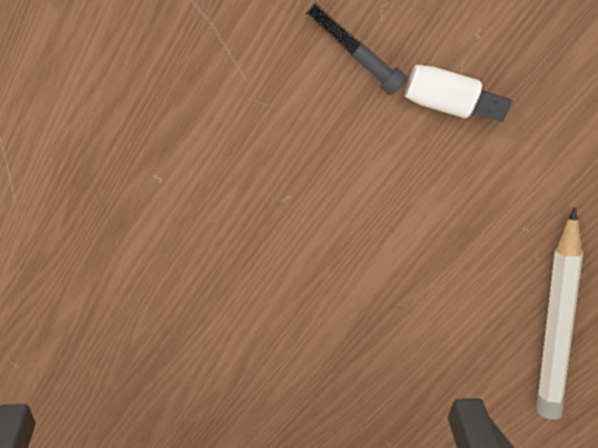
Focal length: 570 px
Which is more close to camera, the pencil @ (560,320) or the plug @ (454,93)? Tell me briefly.
The plug is nearer.

Which is more close to camera, the surface at (328,436) or the bolt @ (360,51)? Tell me briefly.
The bolt @ (360,51) is nearer.

Which is more close to camera, the surface at (436,346) or the surface at (355,101)? Tell me briefly.
The surface at (355,101) is nearer.

Which is more close to camera, the surface at (34,9) or the surface at (333,308)? Tell me briefly.
The surface at (34,9) is nearer.

What's the camera depth reading for the surface at (508,418)? Tell me briefly.
270 millimeters from the camera.

Report the depth value at the surface at (217,176). Tell me briefly.
It's about 235 millimeters away.

Tell me how far it is between the pencil @ (560,320) and the plug @ (454,93). Tell me briefly.
Somewhere around 104 millimeters.

what's the real distance the bolt @ (360,51) to the surface at (217,176)
Tell me briefly.
Estimated: 76 millimeters.

